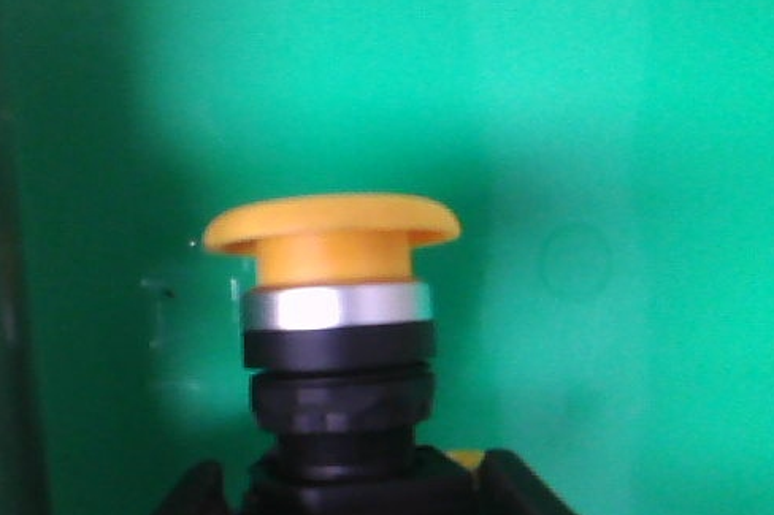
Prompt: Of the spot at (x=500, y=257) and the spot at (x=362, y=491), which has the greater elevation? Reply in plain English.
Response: The spot at (x=362, y=491) is higher.

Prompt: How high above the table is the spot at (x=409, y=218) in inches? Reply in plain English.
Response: Its height is 1.6 inches.

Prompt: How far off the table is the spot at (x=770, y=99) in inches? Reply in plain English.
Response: Its height is 0.0 inches.

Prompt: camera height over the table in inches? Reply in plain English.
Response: It's 5.5 inches up.

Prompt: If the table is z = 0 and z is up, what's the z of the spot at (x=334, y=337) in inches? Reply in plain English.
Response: Its height is 1.7 inches.

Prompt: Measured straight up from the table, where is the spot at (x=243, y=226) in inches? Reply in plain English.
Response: Its height is 1.5 inches.

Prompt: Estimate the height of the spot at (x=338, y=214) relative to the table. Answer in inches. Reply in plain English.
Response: It's 1.7 inches up.

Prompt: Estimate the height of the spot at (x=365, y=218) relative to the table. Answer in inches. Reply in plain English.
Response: Its height is 1.7 inches.

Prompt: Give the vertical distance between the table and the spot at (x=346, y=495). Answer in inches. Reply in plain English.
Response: Its height is 1.8 inches.

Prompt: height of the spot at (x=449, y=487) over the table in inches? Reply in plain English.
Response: It's 1.7 inches up.

